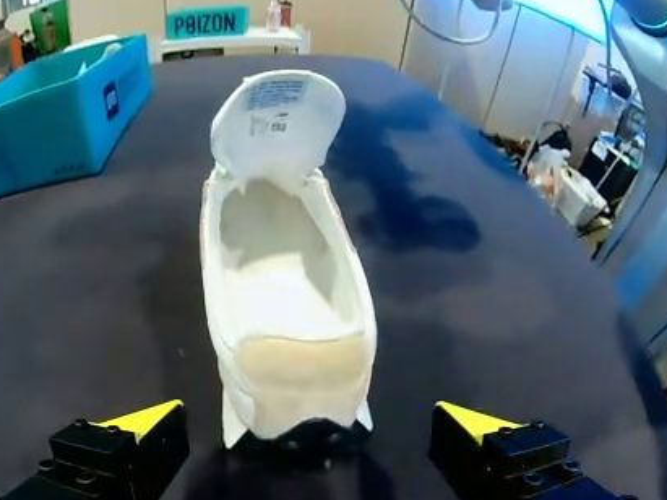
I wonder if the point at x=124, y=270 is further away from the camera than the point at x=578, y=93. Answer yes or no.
no

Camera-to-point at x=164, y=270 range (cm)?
approximately 27.4 centimeters

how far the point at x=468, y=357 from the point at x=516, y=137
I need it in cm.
approximately 290.3 centimeters

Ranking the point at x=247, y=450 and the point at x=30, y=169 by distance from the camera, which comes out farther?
the point at x=30, y=169

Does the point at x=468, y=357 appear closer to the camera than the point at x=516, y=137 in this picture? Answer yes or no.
yes

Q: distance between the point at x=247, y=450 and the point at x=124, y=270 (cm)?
approximately 19.3 centimeters

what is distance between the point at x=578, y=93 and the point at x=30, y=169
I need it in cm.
approximately 331.6 centimeters

